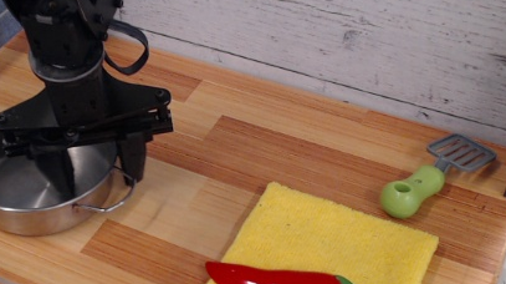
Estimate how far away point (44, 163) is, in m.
0.447
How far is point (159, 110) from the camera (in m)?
0.442
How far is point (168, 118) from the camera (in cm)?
44.9
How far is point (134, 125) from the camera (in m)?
0.443
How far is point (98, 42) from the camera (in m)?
0.399
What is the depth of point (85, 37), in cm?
38.1
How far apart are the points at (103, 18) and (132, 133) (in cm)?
8.2
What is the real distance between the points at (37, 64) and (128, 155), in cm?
8.5
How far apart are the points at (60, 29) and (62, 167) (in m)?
0.110
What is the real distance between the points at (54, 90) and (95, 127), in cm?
5.1
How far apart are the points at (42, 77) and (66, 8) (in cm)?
4.1
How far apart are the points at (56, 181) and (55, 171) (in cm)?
1.1
